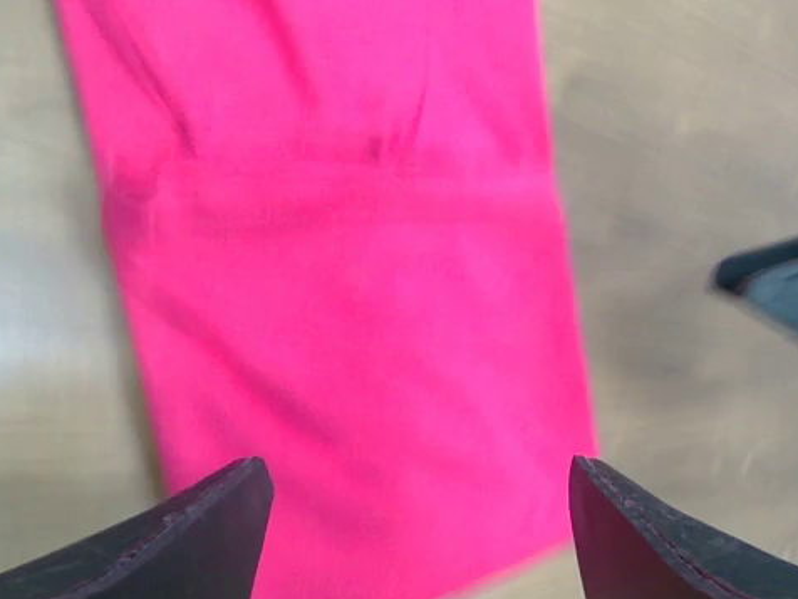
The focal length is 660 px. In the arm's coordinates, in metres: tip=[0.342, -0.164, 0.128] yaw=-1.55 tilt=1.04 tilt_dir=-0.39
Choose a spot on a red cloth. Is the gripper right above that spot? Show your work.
Red cloth: at (332, 217)
Going straight down, the gripper lands at: (265, 451)
Gap right in the image ≈ 0.025 m
Gap up in the image ≈ 0.089 m
Image right, in the arm's axes = (cos(yaw), sin(yaw)) = (cos(-1.55), sin(-1.55)) = (0.021, -1.000)
Image up, in the arm's axes = (-sin(yaw), cos(yaw)) = (1.000, 0.021)
Move = gap right × image right + gap up × image up = 0.025 × (0.021, -1.000) + 0.089 × (1.000, 0.021) = (0.090, -0.023) m
New position = tip + move = (0.342, -0.164) + (0.090, -0.023) = (0.432, -0.187) m
Distance to move = √(0.090² + (-0.023)²) = 0.093 m
Lined up (within 0.02 m)? 0.093 ≥ 0.02, so no
